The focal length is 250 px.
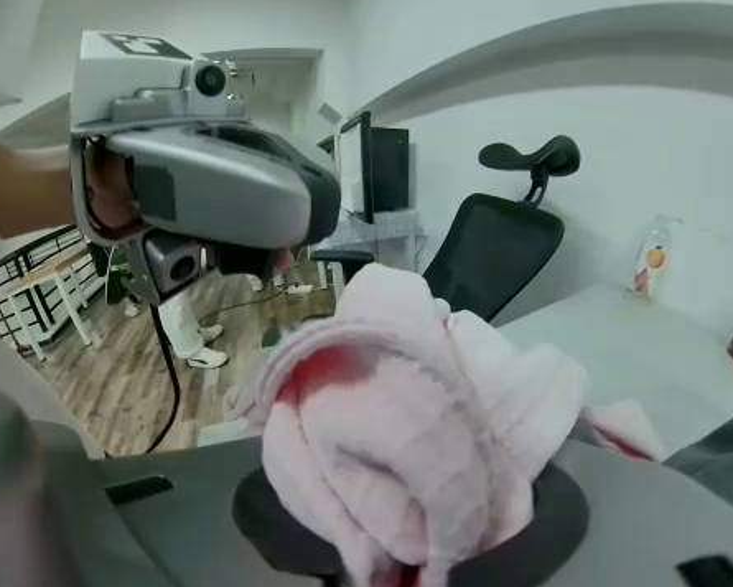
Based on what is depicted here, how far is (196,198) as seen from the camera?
74mm

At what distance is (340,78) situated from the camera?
1.793 metres

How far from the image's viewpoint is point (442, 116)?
1.079 metres

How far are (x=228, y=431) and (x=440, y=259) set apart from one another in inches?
31.81

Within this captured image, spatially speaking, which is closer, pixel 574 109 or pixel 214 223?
pixel 214 223

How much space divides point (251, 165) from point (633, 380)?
1.714 feet

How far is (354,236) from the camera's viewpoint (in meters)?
1.417

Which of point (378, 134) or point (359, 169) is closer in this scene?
point (359, 169)

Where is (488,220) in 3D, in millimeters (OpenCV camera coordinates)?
(382, -239, 713)

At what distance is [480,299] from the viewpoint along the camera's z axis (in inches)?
24.27

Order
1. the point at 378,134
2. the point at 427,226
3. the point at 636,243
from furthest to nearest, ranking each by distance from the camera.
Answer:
the point at 427,226 > the point at 378,134 > the point at 636,243

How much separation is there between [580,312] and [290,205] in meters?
0.607

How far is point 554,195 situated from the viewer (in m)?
0.660

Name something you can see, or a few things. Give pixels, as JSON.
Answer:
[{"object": "thick pink wad", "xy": [407, 409]}]

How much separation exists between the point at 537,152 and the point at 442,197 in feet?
2.742

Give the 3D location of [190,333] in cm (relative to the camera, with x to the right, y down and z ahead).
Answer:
(-119.1, 26.0, 154.7)

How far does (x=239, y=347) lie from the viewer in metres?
1.712

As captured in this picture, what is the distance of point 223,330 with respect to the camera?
1.908 m
